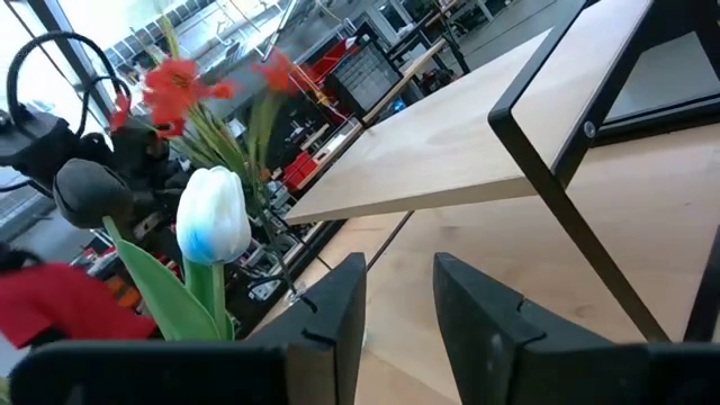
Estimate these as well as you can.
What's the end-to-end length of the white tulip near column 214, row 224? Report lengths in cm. 4.5 cm
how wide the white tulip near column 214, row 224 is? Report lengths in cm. 3.0 cm
